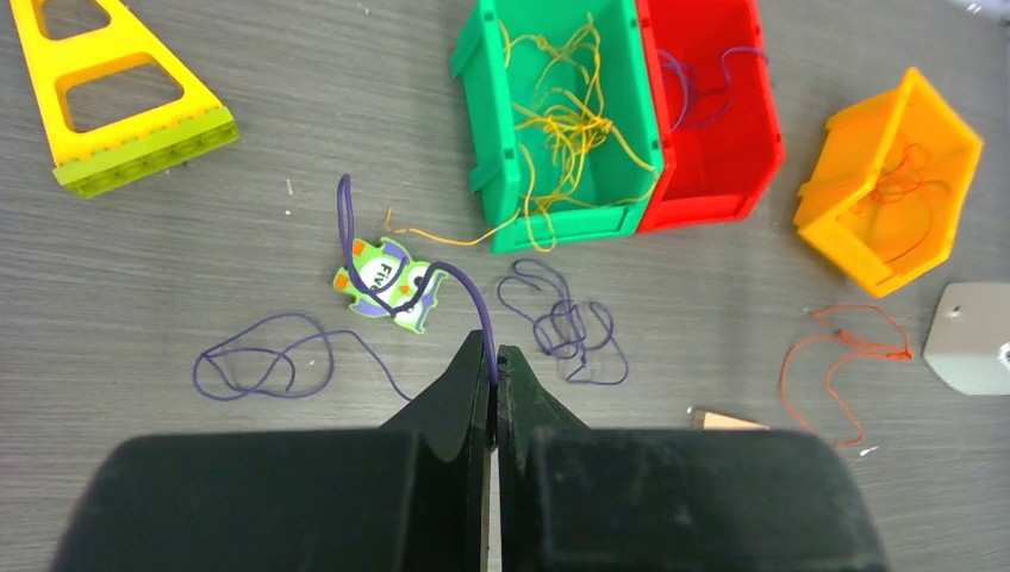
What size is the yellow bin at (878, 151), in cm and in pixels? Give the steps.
True size ≈ 17.0 cm
Edges: (829, 121), (949, 251)
Size in pixels = √((949 - 829)² + (251 - 121)²) = 177 px
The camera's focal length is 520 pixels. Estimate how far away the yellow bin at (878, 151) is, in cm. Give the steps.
Distance = focal length · true size / size in pixels = 520 · 17.0 / 177 = 49.9 cm
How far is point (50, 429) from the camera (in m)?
0.29
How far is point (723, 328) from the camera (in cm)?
47.2
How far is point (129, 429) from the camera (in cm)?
30.5
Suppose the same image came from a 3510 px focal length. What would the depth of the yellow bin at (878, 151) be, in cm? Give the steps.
Distance = focal length · true size / size in pixels = 3510 · 17.0 / 177 = 337.1 cm
